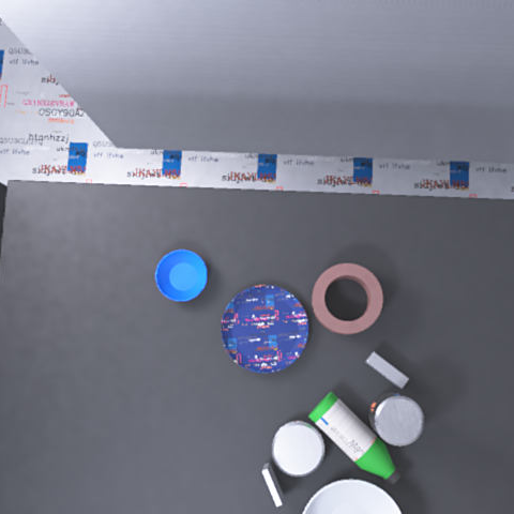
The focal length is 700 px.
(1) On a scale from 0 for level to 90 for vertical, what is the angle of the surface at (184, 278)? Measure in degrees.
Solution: Roughly 0°.
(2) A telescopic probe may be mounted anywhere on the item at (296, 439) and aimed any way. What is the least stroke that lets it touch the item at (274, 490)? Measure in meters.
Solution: Roughly 0.011m.
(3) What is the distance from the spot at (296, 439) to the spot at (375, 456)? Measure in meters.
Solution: Roughly 0.129m.
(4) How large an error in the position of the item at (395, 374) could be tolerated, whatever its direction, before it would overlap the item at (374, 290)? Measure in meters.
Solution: Roughly 0.039m.
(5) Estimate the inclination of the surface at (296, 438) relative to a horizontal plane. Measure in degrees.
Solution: Roughly 0°.
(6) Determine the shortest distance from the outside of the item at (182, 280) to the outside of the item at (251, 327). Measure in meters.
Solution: Roughly 0.051m.
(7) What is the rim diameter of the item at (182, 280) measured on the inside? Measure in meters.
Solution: Roughly 0.084m.
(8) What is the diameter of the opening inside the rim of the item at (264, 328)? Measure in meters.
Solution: Roughly 0.144m.
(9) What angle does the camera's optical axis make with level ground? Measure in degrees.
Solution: Roughly 81°.
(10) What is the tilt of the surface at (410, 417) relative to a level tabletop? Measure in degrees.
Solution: Roughly 0°.
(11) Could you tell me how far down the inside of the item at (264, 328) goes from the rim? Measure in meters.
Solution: Roughly 0.013m.
